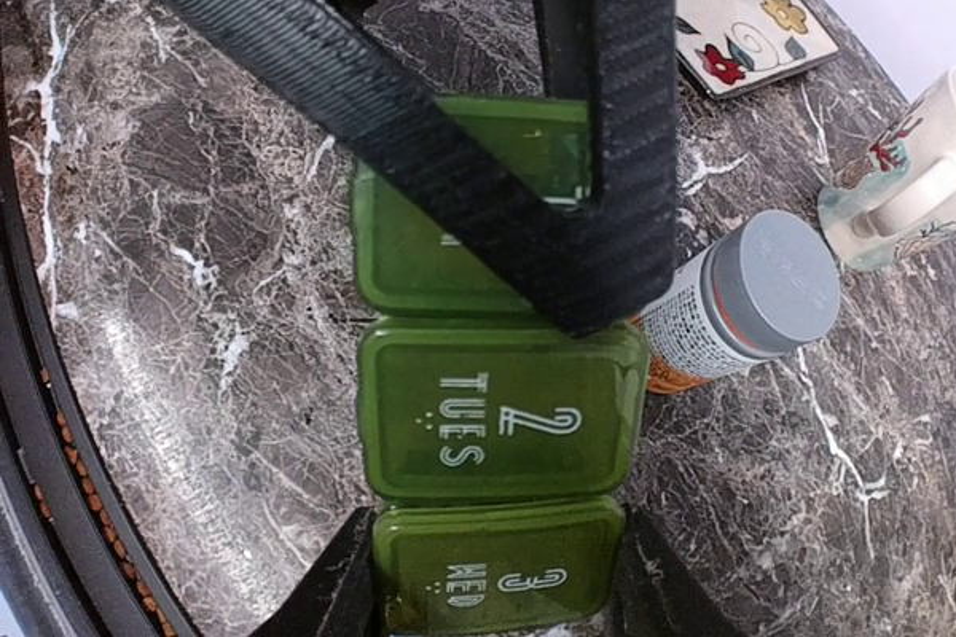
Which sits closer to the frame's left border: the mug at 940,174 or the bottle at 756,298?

The bottle.

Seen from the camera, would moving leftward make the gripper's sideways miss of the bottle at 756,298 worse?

Yes.

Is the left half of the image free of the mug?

Yes.

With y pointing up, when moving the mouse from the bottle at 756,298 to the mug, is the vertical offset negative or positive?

Positive.

